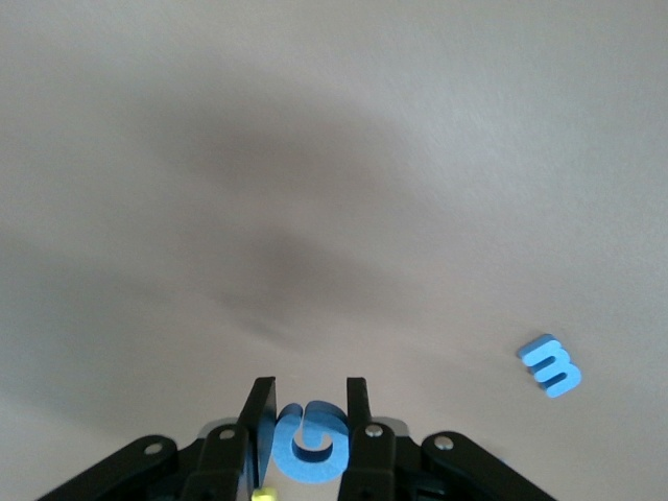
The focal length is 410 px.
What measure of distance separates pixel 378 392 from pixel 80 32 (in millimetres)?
272

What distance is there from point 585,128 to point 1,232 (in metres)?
0.35

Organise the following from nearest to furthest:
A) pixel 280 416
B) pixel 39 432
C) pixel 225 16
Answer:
pixel 280 416
pixel 225 16
pixel 39 432

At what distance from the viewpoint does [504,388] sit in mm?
257

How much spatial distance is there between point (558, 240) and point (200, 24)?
22.8 cm

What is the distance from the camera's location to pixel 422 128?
0.712 ft

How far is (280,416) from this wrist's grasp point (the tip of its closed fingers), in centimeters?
1.4

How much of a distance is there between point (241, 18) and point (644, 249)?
0.25m

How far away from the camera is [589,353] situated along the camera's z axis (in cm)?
24.6

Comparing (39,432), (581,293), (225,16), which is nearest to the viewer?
(225,16)

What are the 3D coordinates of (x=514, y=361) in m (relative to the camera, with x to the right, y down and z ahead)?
(0.111, 0.068, 0.251)

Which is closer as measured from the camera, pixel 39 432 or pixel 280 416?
pixel 280 416

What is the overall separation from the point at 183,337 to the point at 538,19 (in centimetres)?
27.2

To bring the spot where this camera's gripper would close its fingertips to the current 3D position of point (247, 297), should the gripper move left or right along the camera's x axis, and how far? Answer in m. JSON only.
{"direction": "left", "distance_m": 0.044}

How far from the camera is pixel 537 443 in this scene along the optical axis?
0.873 ft

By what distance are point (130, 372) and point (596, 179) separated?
312mm

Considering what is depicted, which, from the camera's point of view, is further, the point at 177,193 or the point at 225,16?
the point at 177,193

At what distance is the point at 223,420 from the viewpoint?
0.27 m

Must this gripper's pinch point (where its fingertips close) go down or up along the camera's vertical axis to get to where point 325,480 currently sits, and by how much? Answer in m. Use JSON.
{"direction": "down", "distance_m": 0.031}

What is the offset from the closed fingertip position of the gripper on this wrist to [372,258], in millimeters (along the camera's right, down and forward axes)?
(32, -56, 76)

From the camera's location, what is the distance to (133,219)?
24.4cm

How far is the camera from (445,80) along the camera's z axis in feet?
0.69

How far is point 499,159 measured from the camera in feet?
0.72

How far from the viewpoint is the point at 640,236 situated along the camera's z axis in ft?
0.73

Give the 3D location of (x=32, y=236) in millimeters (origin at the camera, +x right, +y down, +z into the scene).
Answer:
(-191, -10, 251)

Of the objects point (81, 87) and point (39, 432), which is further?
point (39, 432)

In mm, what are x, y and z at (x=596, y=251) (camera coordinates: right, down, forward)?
(148, -1, 228)
